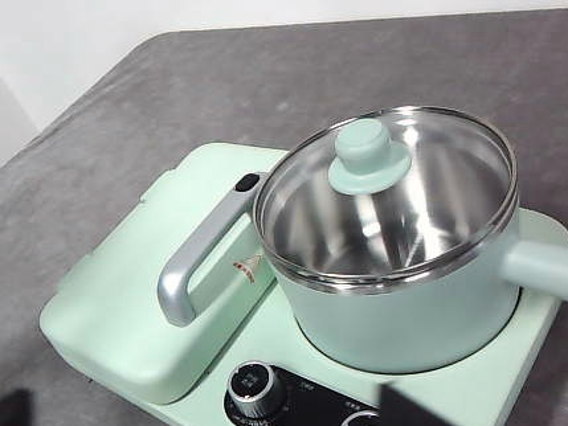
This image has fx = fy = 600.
To grab the lid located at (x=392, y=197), should the gripper move toward the right or left side of the image?
Right.
Suppose a fan blew on the lid from the side that faces away from the centre of the picture. Which way would it get pushed, right or left?
Left.
